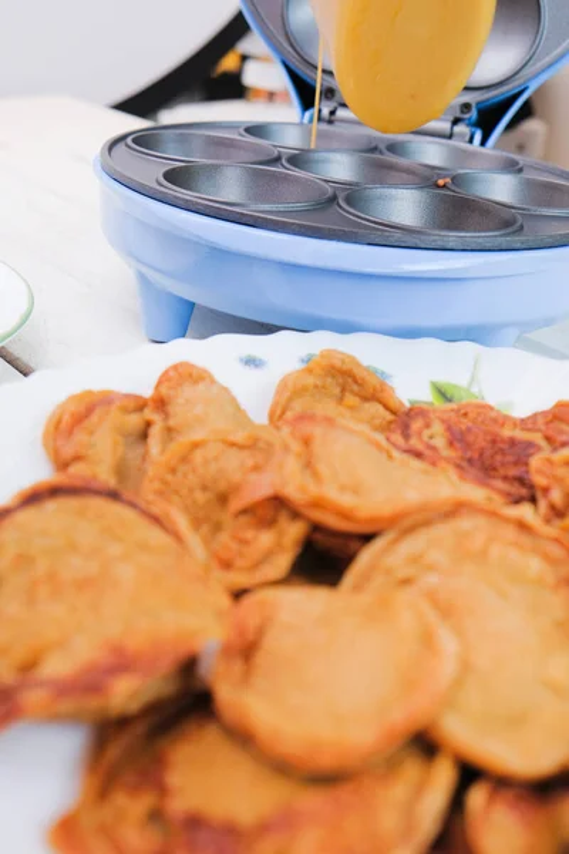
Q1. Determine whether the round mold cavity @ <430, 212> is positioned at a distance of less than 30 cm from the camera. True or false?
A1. false

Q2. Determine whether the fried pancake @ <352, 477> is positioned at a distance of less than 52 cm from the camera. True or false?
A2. true

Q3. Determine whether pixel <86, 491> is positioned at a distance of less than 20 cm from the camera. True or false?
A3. false

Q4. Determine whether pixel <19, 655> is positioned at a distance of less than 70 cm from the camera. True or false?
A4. true

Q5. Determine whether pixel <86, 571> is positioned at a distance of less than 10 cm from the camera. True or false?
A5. false

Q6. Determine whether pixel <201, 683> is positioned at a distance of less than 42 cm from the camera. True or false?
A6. true

